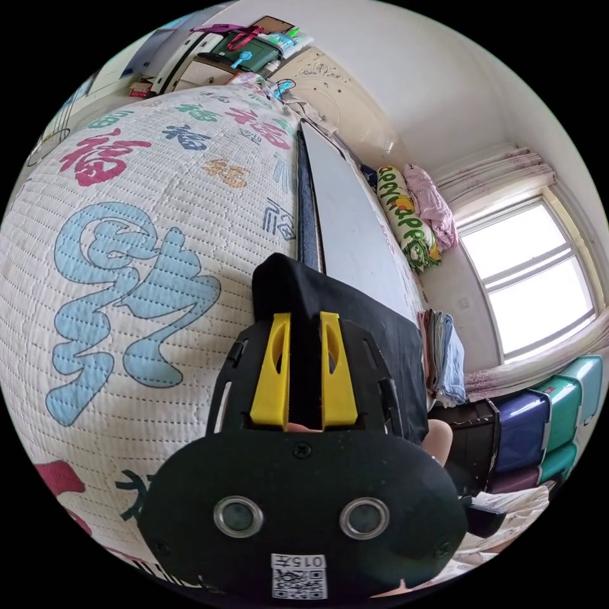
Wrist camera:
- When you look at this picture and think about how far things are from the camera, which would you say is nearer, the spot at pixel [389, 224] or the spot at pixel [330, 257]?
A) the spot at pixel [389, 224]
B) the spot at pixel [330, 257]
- B)
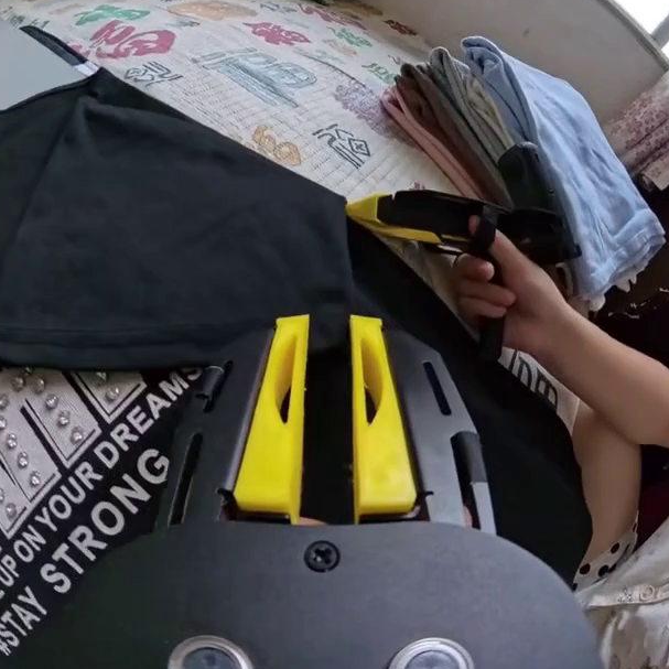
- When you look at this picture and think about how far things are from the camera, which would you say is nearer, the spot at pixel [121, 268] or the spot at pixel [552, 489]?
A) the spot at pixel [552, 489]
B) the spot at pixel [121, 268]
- B)
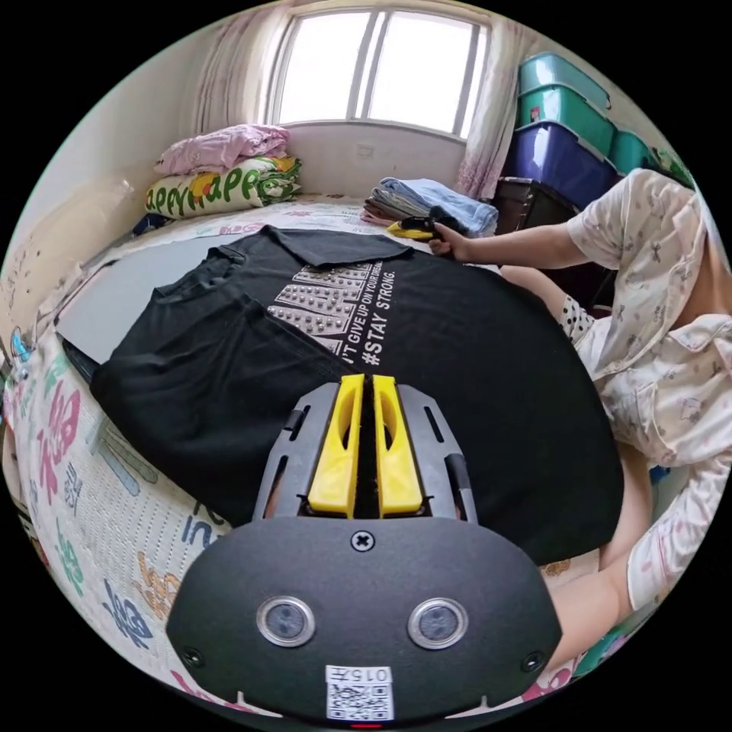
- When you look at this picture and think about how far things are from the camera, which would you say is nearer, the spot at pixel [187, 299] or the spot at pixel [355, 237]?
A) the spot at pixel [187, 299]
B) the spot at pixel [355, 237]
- A)
